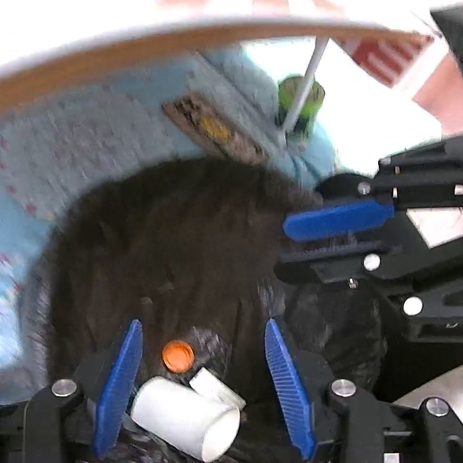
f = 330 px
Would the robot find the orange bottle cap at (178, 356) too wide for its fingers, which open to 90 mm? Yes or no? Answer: no
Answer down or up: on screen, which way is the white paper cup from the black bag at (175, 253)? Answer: down
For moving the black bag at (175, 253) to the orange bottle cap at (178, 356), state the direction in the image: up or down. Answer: down
